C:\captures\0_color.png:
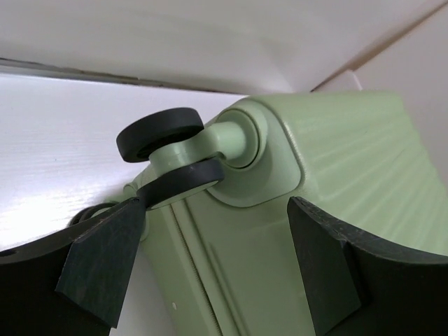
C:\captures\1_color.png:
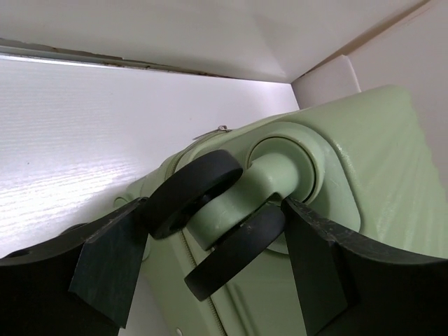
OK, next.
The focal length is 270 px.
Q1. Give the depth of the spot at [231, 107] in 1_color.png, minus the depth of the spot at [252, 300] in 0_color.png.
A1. 30.1cm

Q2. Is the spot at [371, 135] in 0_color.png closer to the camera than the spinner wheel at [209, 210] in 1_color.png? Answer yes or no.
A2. no

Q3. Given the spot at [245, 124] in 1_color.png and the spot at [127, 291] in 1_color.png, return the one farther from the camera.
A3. the spot at [245, 124] in 1_color.png

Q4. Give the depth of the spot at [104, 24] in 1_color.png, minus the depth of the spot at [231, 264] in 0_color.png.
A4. 8.1cm

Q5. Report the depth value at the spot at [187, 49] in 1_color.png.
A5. roughly 40.0cm

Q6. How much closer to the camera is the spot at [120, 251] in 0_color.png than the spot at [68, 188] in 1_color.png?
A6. 15.0cm

